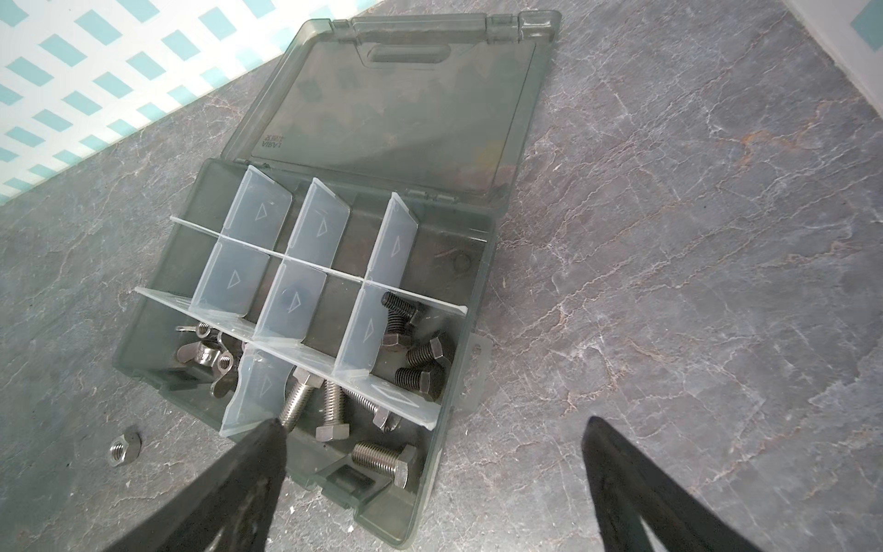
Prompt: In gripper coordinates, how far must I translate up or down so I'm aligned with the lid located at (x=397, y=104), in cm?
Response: You'd move 8.1 cm up.

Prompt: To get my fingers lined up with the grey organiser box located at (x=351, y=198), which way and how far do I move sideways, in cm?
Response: Around 6.9 cm to the left.

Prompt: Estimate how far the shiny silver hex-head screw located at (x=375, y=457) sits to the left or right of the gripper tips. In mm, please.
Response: Maybe 39 mm to the left.

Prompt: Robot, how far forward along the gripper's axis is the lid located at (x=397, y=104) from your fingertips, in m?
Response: 0.291 m or so.

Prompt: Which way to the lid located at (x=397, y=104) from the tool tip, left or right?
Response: Left, judging by the image.

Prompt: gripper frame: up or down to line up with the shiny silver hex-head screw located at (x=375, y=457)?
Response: Move the gripper down.

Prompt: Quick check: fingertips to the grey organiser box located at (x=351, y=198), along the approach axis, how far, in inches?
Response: It's 8.0 in.

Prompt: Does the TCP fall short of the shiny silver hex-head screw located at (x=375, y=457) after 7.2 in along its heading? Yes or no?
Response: no

